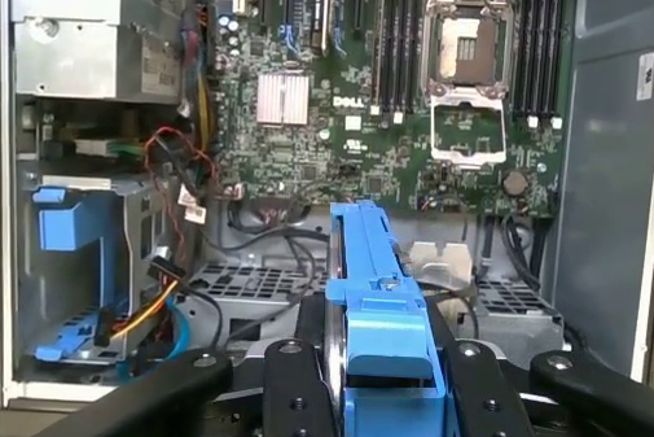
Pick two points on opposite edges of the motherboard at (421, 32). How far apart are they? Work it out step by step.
True size ≈ 30.4 cm
Opposite edges: (216, 26), (570, 38)
Apparent size = √((570 - 216)² + (38 - 26)²) = 354 px
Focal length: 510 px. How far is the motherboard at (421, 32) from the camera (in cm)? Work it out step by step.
Depth = focal length · true size / apparent size = 510 · 30.4 / 354 = 43.8 cm
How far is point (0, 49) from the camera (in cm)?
30.2
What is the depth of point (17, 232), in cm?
32.2
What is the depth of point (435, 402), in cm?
10.2
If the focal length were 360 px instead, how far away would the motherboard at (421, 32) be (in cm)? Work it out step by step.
Depth = focal length · true size / apparent size = 360 · 30.4 / 354 = 30.9 cm
